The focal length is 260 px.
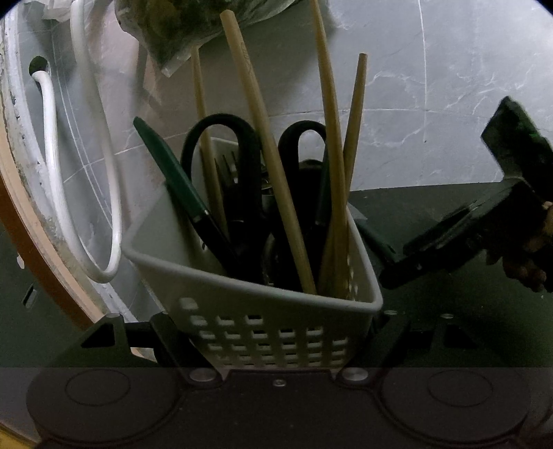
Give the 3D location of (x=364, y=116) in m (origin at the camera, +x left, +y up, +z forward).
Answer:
(-0.130, 0.184, 0.353)

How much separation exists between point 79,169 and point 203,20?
0.361 m

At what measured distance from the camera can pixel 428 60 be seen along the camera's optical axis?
11.33 inches

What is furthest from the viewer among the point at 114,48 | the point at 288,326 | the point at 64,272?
the point at 64,272

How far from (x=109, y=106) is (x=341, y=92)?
1.213 ft

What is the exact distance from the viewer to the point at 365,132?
368 mm

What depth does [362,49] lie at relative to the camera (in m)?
0.289

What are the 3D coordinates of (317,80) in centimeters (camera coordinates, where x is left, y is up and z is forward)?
(-5.5, 22.4, 32.0)

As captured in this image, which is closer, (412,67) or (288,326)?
(288,326)

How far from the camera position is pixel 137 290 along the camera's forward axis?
529 millimetres

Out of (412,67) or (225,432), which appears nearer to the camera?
(225,432)

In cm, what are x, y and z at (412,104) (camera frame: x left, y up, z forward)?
(-21.3, 21.3, 33.6)

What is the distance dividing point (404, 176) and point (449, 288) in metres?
0.243

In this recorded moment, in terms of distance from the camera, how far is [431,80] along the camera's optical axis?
308 mm

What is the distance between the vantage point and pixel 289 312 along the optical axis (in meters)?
0.072

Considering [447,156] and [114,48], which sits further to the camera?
[447,156]

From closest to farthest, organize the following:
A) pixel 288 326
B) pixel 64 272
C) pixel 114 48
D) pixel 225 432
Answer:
1. pixel 225 432
2. pixel 288 326
3. pixel 114 48
4. pixel 64 272

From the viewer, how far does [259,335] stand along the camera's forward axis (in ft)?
0.264

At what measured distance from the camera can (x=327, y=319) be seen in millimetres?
73

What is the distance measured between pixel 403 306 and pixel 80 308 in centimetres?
55.6

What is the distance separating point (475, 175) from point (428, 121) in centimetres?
17.5

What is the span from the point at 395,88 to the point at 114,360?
43.8cm

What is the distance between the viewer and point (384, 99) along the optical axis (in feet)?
1.101
